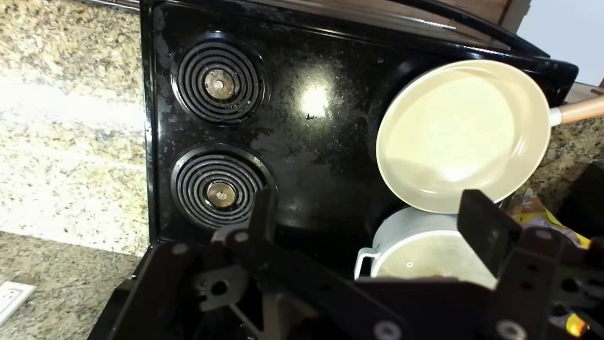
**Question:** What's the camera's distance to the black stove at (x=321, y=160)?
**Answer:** About 710 millimetres from the camera.

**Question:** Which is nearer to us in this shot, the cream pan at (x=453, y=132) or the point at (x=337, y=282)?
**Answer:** I'd say the point at (x=337, y=282).

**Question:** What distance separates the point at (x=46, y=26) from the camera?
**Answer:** Approximately 672 millimetres.

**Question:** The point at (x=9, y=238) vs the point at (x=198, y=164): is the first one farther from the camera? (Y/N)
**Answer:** Y

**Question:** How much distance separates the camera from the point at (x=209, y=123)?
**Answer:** Estimated at 681 millimetres.

